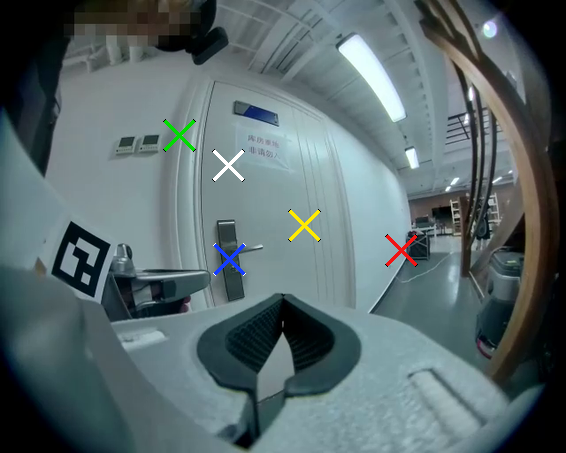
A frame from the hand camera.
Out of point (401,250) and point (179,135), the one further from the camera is point (401,250).
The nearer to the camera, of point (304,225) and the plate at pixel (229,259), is the plate at pixel (229,259).
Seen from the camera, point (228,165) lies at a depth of 21 inches.
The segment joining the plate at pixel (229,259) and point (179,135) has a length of 22 inches.
